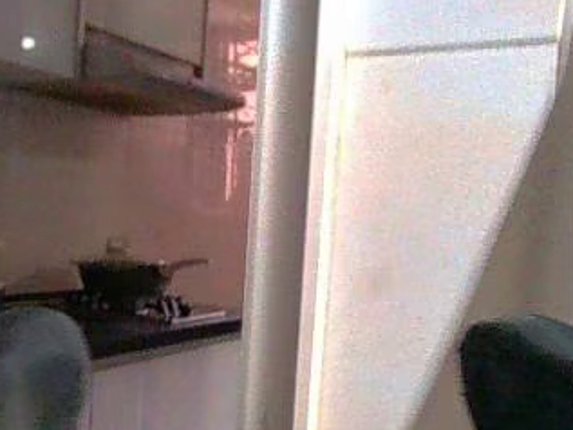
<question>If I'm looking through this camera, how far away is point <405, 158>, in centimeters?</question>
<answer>Approximately 49.4 centimeters</answer>
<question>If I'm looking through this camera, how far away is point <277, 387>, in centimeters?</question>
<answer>Approximately 49.5 centimeters</answer>
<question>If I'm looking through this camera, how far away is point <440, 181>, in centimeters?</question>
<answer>Approximately 48.5 centimeters</answer>
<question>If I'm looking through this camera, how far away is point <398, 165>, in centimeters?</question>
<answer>Approximately 49.5 centimeters</answer>
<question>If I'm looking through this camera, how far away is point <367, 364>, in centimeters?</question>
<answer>Approximately 48.5 centimeters</answer>
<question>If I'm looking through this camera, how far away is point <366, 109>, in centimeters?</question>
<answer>Approximately 50.7 centimeters</answer>
